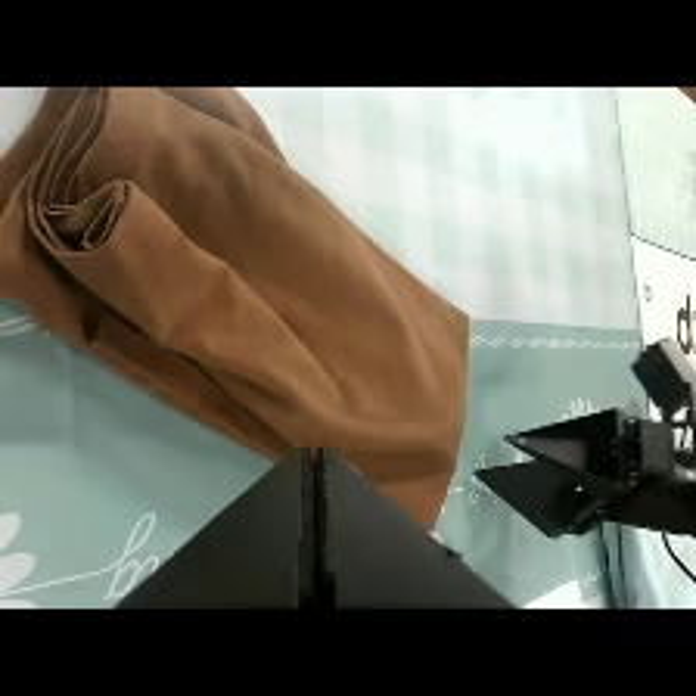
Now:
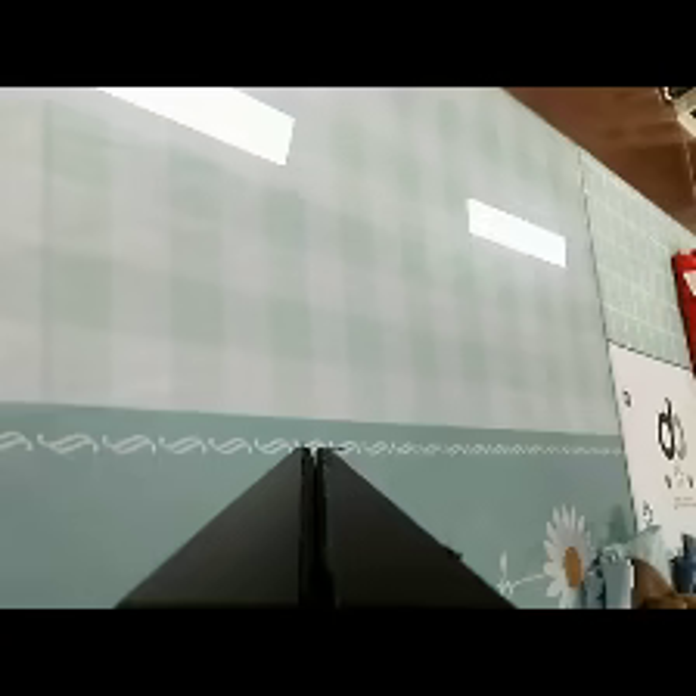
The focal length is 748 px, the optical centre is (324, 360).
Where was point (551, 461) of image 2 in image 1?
[570, 355]
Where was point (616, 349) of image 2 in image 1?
[639, 244]
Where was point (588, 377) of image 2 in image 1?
[610, 271]
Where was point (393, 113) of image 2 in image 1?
out of view
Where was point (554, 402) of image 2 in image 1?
[576, 296]
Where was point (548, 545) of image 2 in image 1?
hidden
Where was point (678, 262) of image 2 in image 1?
out of view
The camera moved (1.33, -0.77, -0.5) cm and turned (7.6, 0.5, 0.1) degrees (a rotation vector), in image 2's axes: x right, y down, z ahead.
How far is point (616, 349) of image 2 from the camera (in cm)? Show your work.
Same point in image 1: (639, 244)
Lens distortion: small
Corrected for the turn = (639, 244) rotated by (-7.6, -0.5, -0.1) degrees = (628, 344)
Parallax in x = 628 - 616 = 12 px
Pixels from centre = 628 - 324 = 304 px
Depth = (focal length * move right - pixels from centre * move ahead) / parallax = (748 * 1.33 - 304 * (-0.5)) / 12 = (994.84 - (-152)) / 12 = 1146.84 / 12 = 95.6 cm
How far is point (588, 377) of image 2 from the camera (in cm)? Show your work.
Same point in image 1: (610, 271)
Lens distortion: small
Corrected for the turn = (610, 271) rotated by (-7.6, -0.5, -0.1) degrees = (601, 370)
Parallax in x = 601 - 588 = 13 px
Pixels from centre = 601 - 324 = 277 px
Depth = (focal length * move right - pixels from centre * move ahead) / parallax = (748 * 1.33 - 277 * (-0.5)) / 13 = (994.84 - (-138.5)) / 13 = 1133.34 / 13 = 87.2 cm
